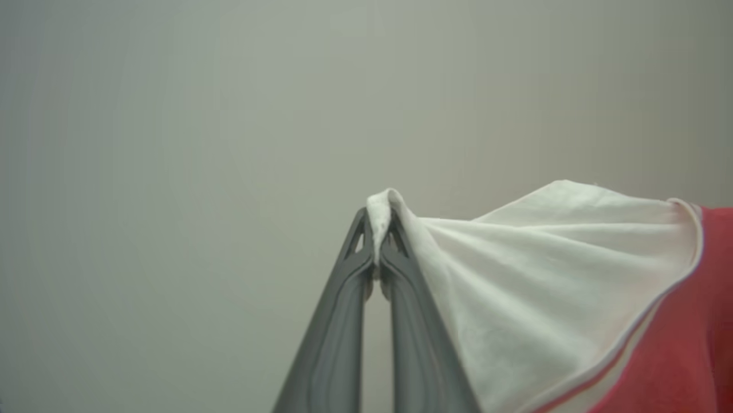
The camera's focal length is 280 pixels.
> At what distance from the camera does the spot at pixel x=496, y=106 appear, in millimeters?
443 mm from the camera.
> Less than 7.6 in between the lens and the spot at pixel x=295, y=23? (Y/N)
N
